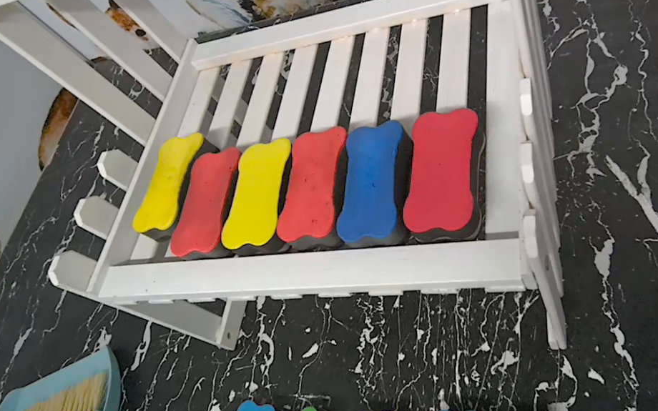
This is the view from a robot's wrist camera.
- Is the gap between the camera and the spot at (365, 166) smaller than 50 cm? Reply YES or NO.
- YES
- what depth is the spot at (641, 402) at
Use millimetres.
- It's roughly 279 mm from the lens.
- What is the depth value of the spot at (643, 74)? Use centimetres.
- Maybe 36.6 cm.
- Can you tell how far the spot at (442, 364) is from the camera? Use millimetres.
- Roughly 358 mm.
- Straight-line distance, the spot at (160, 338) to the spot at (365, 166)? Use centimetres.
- Looks like 32.6 cm.
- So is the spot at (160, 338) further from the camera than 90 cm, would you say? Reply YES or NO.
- NO
